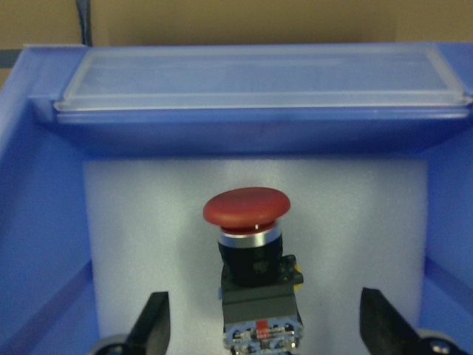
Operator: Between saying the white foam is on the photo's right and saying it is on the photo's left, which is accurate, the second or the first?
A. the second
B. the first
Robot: B.
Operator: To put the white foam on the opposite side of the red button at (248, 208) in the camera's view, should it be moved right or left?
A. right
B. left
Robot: B.
